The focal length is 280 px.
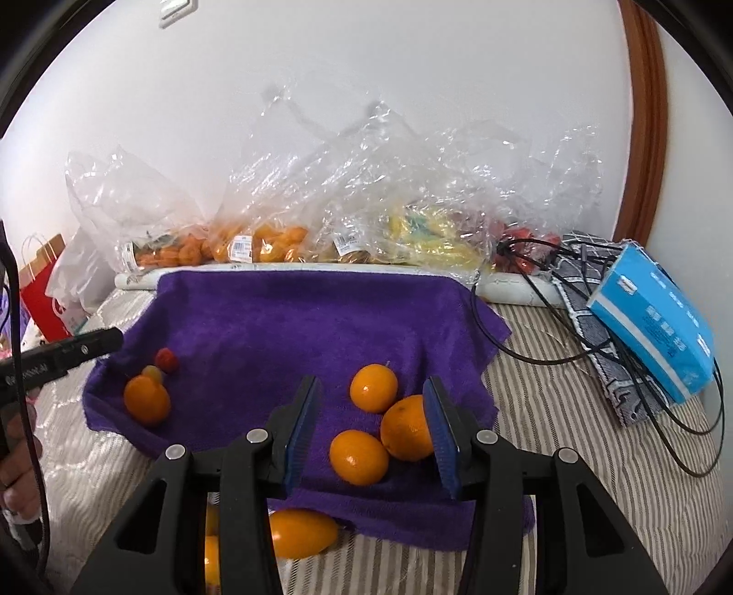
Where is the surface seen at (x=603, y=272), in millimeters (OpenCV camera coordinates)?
(277, -46, 252)

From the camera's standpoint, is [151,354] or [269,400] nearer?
[269,400]

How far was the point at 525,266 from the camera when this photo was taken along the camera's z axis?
0.266 m

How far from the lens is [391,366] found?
221mm

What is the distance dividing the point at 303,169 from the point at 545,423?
15.31 inches

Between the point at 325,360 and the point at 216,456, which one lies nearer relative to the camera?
the point at 216,456

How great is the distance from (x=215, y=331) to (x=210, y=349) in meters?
0.025

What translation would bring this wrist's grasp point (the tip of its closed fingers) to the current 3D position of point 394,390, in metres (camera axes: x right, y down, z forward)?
(0.014, 0.016, 0.053)

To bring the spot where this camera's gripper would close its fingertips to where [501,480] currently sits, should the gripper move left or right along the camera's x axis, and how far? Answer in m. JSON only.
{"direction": "right", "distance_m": 0.031}

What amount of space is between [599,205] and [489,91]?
28.1cm

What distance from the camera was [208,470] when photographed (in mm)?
62

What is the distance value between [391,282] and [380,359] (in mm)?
78

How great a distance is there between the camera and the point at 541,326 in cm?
25.3

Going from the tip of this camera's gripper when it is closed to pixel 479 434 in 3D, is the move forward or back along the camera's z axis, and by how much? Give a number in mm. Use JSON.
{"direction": "back", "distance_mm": 54}

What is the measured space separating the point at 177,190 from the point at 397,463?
0.477m

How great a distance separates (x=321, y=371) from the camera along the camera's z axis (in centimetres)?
22.3

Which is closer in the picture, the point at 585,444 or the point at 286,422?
the point at 286,422

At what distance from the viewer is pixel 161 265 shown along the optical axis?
34.9cm

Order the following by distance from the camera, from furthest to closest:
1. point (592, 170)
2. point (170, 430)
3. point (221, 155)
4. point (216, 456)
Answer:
point (221, 155) > point (592, 170) > point (170, 430) > point (216, 456)

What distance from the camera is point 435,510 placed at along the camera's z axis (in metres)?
0.110

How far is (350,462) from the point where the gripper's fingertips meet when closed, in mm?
50

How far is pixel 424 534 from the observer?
11.2cm

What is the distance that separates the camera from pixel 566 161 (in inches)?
10.76

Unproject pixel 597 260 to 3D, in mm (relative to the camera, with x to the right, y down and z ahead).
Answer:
(285, -64, 268)

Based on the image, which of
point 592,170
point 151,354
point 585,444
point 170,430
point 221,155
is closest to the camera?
point 585,444

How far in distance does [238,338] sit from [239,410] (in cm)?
8.4

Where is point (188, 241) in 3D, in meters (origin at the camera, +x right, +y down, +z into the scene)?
(-0.302, -0.115, 0.386)
